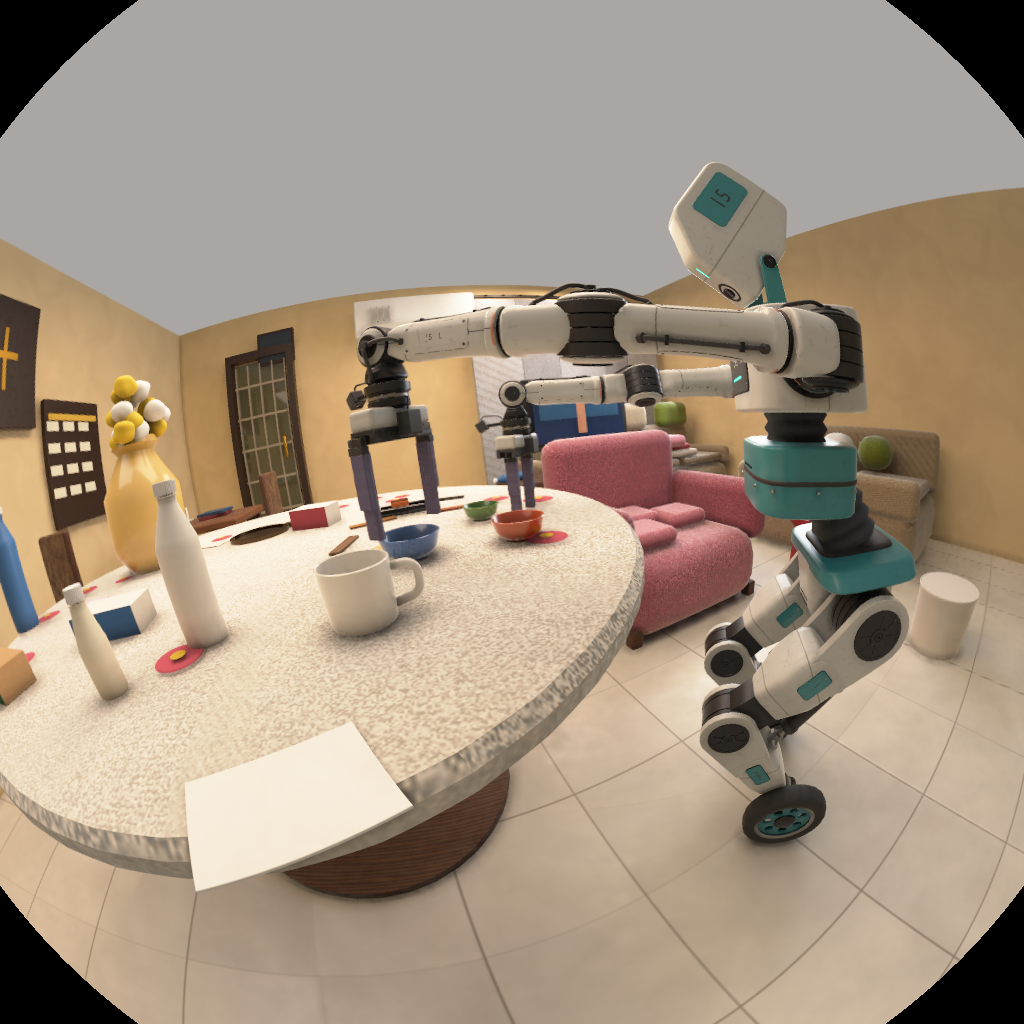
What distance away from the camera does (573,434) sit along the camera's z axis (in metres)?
3.10

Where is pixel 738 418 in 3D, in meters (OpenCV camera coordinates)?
(2.501, -1.032, 3.624)

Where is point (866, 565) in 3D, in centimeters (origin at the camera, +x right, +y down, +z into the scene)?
(58.7, 8.9, 43.5)

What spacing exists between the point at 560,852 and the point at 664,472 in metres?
2.06

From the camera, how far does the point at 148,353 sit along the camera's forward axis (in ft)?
7.25

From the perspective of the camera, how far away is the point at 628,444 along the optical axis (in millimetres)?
2102

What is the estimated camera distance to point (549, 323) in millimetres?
379

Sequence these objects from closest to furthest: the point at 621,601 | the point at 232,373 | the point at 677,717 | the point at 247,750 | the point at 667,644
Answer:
1. the point at 247,750
2. the point at 621,601
3. the point at 677,717
4. the point at 667,644
5. the point at 232,373

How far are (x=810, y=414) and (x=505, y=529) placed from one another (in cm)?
56.1

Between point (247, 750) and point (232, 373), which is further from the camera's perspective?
point (232, 373)

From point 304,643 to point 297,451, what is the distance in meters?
3.68

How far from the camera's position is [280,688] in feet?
0.93

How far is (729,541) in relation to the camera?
1.66 m

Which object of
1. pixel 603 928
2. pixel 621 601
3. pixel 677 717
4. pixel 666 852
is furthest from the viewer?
pixel 677 717

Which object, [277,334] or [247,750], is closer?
[247,750]

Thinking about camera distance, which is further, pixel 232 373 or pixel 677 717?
pixel 232 373

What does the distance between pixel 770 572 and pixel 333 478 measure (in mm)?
3952

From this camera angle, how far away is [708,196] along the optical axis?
0.46m

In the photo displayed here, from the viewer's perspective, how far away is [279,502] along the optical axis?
72.43 inches

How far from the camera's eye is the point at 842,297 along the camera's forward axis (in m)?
2.04

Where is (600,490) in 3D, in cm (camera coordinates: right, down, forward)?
(49.2, -11.9, 208.2)

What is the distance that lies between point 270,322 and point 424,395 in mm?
1956

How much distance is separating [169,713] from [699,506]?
2320 millimetres
